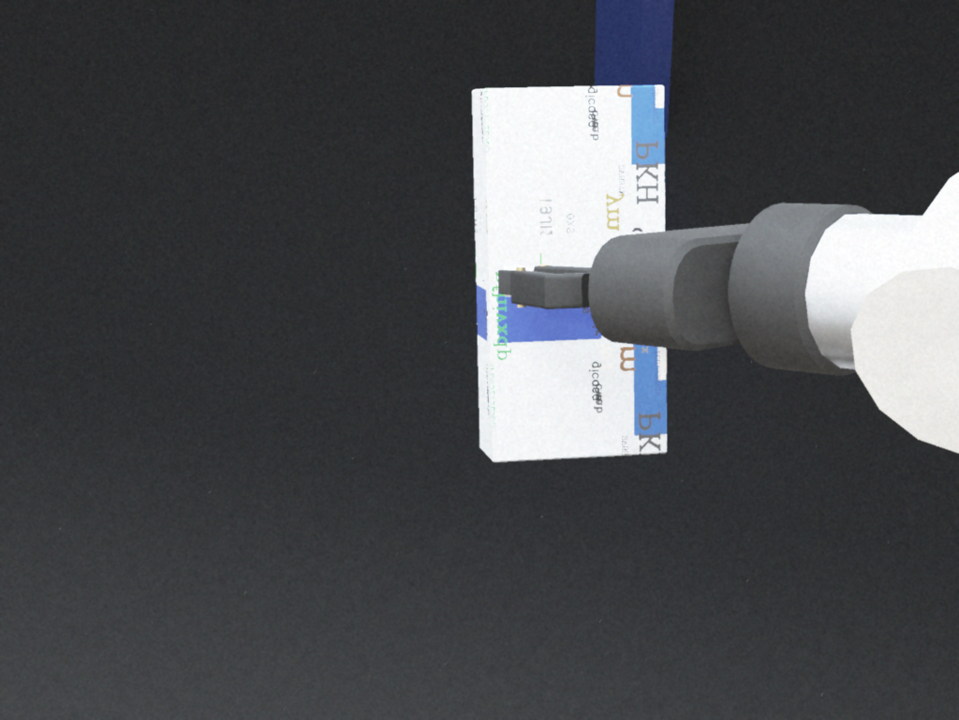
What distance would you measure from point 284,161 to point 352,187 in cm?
13.5

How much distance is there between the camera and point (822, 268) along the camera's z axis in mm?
765

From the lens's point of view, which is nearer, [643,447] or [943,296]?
[943,296]

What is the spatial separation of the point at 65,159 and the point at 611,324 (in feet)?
7.365

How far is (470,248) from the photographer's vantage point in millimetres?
2696

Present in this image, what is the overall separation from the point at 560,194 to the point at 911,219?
0.639 ft

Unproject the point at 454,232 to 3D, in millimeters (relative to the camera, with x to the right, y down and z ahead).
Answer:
(-37, -188, 2729)

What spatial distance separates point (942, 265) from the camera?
69.0cm

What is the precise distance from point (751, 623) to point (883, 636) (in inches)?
5.82

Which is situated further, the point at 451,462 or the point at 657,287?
the point at 451,462

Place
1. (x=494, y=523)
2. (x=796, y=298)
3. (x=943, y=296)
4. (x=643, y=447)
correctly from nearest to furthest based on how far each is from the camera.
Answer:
(x=943, y=296) → (x=796, y=298) → (x=643, y=447) → (x=494, y=523)

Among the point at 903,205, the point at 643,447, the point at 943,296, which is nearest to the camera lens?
the point at 943,296

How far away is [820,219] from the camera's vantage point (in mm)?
778

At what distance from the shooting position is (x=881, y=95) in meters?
3.020

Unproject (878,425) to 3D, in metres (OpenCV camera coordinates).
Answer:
(0.513, 0.084, 2.366)

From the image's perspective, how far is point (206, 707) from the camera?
201.5cm

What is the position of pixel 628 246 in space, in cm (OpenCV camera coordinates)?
(6.5, -4.9, 80.0)

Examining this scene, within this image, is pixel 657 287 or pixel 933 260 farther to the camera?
pixel 657 287

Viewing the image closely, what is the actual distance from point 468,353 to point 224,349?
1.099 feet

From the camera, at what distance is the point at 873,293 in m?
0.712

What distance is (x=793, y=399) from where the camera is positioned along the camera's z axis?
2.410 m

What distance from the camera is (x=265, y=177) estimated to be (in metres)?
2.859

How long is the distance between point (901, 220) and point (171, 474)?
1.668 m
